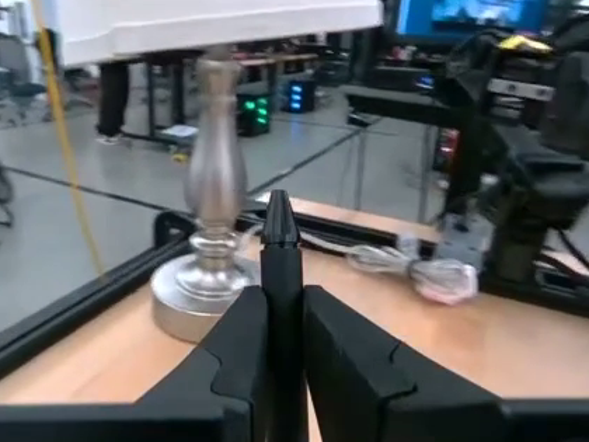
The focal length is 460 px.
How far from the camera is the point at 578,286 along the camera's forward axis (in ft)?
1.791

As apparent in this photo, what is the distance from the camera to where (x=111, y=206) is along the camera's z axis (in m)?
2.962

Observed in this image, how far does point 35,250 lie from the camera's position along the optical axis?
2.280m

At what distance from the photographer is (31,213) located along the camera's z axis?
8.858 feet

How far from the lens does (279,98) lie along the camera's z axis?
6.217m

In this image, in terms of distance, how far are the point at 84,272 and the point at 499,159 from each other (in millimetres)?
2050

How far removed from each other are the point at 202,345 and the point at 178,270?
1.325ft

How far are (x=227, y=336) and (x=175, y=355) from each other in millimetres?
342

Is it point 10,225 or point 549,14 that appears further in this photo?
point 10,225

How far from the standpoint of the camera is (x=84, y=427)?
0.033 metres

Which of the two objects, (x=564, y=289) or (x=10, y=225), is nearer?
(x=564, y=289)

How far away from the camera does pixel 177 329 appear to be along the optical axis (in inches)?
16.19

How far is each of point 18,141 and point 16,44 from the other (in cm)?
132.7

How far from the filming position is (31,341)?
1.195 ft

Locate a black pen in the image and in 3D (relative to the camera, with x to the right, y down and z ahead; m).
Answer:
[278, 268], at (-0.004, 0.011, 0.106)

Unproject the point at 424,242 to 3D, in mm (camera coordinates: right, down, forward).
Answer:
(171, 28, 635)

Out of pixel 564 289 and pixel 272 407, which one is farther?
pixel 564 289

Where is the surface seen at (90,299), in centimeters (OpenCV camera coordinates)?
(-20.4, 7.9, 43.2)
